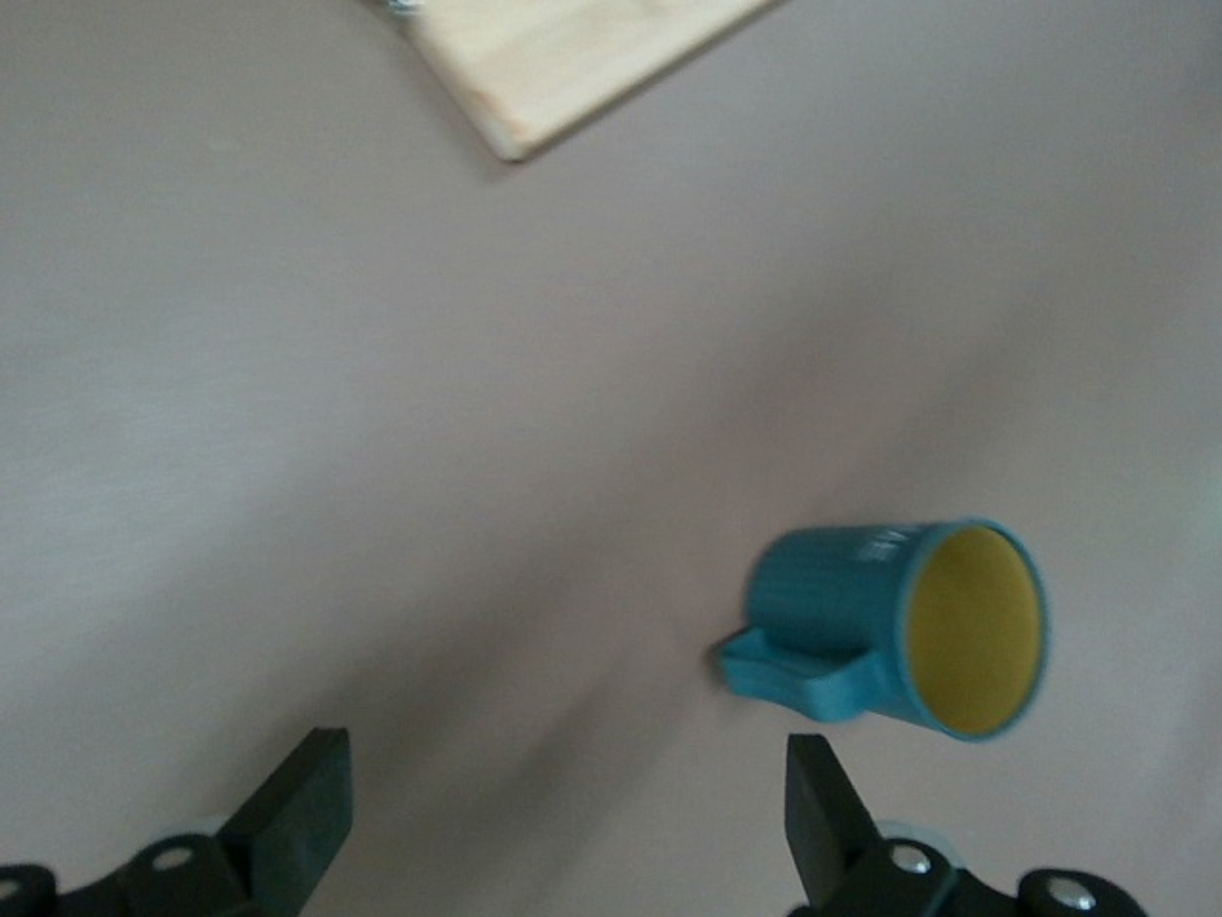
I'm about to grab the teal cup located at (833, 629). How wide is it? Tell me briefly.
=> Probably around 72 mm.
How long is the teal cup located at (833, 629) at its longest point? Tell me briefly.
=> About 121 mm.
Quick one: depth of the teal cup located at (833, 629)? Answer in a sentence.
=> That's 288 mm.
